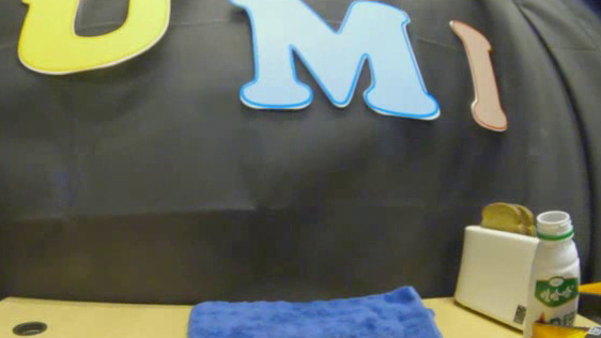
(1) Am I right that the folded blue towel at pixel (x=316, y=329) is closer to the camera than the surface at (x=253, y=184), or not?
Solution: Yes
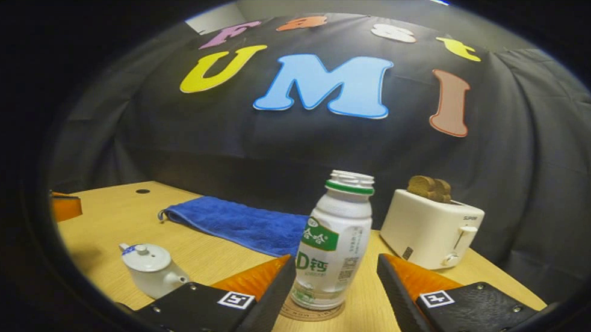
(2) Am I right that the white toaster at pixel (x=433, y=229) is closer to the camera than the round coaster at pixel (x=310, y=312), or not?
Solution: No
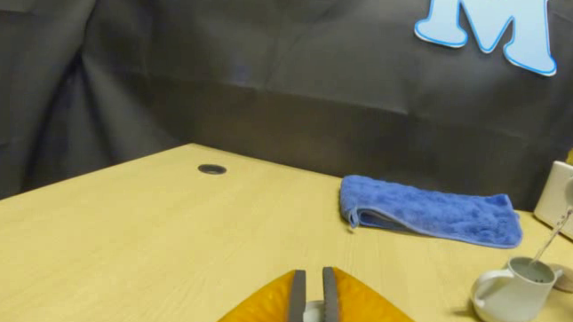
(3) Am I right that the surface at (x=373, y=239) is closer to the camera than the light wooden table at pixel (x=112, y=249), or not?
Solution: No
